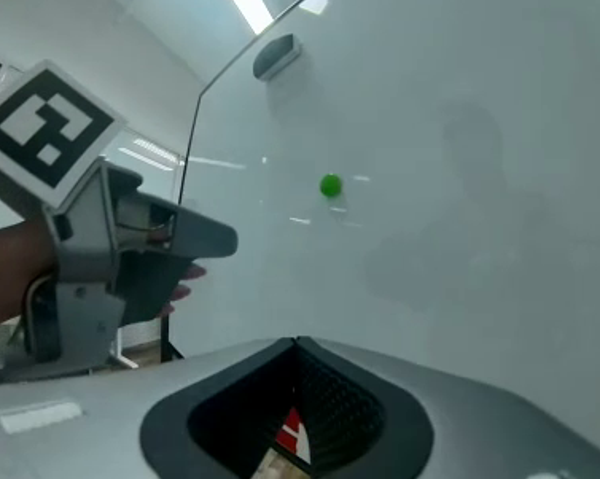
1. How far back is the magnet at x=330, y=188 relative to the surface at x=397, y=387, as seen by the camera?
0.236 meters
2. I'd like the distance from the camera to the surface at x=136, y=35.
1.733 meters
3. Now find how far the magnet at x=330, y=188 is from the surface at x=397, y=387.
0.261 meters
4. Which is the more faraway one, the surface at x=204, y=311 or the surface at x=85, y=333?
the surface at x=204, y=311
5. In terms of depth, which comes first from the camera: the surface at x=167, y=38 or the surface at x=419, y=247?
the surface at x=419, y=247
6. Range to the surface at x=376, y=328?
0.248 meters
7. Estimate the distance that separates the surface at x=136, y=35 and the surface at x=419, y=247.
3.239 meters
